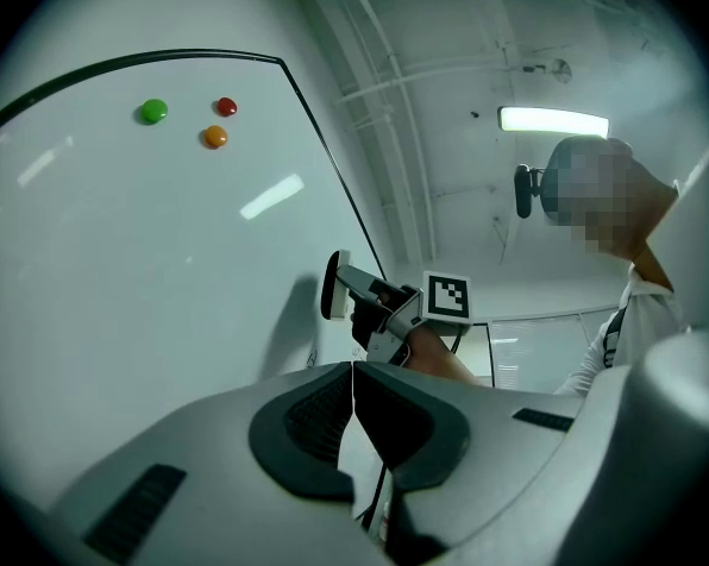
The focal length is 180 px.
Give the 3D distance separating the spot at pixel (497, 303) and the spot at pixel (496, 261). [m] approx. 0.74 m
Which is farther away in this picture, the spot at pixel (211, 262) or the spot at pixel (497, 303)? the spot at pixel (497, 303)
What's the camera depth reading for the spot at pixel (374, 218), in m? approx. 1.94 m
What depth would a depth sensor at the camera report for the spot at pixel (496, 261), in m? approx. 2.33 m
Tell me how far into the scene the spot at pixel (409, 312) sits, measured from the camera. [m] approx. 0.21 m
